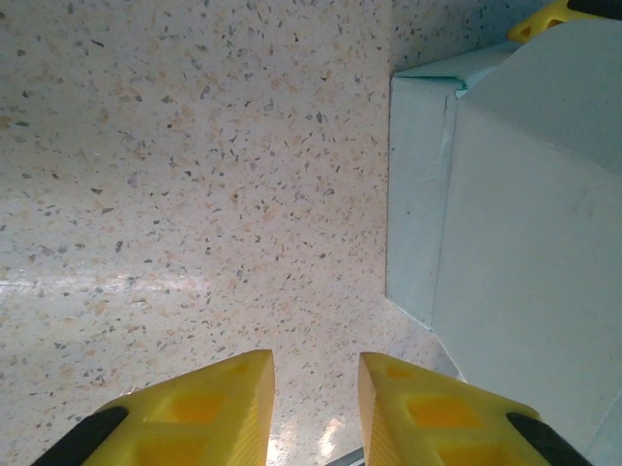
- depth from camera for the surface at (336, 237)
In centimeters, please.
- 20.7 cm
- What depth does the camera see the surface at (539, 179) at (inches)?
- 5.1 in
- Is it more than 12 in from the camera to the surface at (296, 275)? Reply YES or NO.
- NO
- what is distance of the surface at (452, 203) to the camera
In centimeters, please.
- 17.5 cm
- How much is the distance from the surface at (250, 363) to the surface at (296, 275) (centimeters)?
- 11.9 cm
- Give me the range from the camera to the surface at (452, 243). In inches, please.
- 7.3 in
